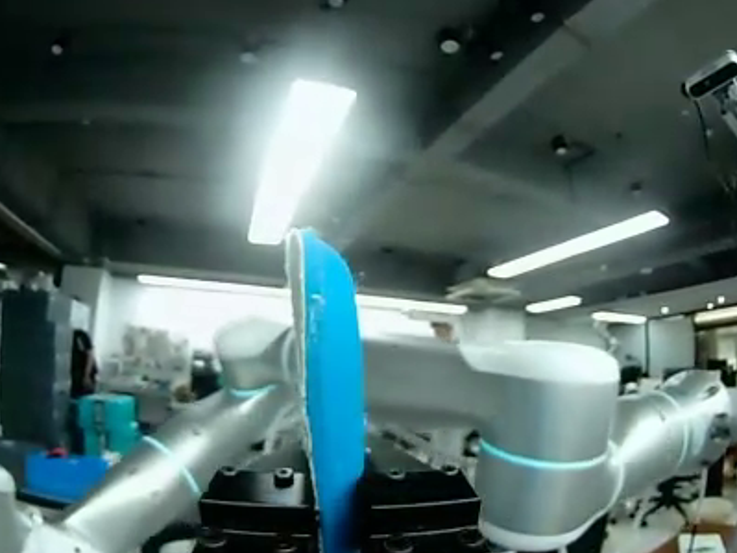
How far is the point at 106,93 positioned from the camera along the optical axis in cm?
233.0

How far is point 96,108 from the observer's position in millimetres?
2386

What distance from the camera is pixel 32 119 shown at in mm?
2298

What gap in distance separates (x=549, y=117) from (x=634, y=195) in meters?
1.590

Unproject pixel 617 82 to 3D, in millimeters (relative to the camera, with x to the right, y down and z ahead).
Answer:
(1696, -1313, 1996)

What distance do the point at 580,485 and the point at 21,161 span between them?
15.992 ft

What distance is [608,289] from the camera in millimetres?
5584

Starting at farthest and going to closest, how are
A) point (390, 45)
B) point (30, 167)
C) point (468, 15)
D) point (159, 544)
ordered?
1. point (30, 167)
2. point (390, 45)
3. point (468, 15)
4. point (159, 544)

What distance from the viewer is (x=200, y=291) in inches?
207.59

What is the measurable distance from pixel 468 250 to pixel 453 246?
21.1 centimetres

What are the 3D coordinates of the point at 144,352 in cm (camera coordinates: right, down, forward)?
(-310.5, 103.8, 474.2)

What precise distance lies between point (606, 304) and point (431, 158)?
15.515ft

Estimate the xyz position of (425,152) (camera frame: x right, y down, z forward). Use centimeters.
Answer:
(41.7, -88.4, 268.5)

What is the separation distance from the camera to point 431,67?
89.18 inches

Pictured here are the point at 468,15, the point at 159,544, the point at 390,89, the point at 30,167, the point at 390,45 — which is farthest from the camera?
the point at 30,167

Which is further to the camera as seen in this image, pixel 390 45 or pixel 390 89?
pixel 390 89

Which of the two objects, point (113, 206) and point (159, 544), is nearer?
point (159, 544)

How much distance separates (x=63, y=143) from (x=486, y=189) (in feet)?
13.581

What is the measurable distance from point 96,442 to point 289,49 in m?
2.545

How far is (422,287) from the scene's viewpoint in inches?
213.19

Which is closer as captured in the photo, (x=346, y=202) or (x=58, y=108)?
(x=58, y=108)

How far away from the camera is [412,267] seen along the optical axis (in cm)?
546.6

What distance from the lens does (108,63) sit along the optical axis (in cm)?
205.6
